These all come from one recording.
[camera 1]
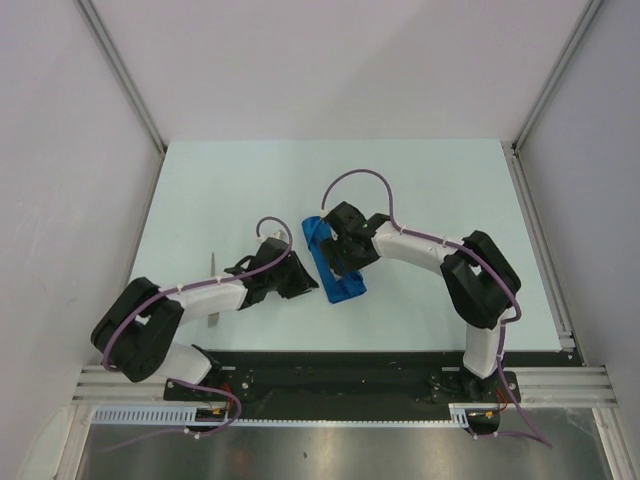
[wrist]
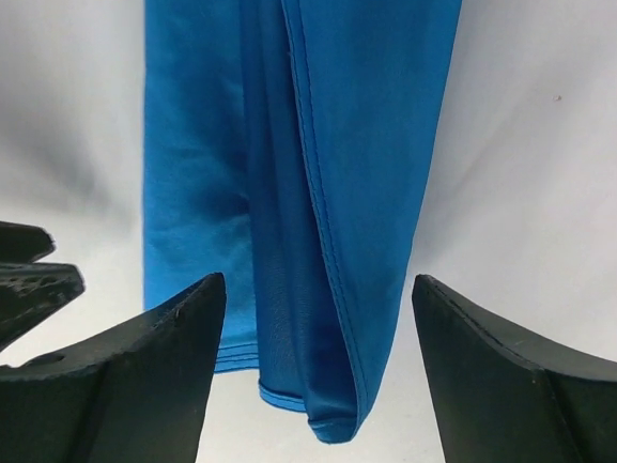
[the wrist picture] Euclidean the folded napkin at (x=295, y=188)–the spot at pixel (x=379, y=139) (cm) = 3
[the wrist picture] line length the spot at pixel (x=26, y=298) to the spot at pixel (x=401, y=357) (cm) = 15
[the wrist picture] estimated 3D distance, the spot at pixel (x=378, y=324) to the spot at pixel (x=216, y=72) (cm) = 10
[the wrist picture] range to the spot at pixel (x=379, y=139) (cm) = 13
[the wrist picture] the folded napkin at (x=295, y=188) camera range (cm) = 13
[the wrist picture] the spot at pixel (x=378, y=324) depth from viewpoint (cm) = 15
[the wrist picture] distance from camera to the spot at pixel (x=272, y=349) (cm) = 16
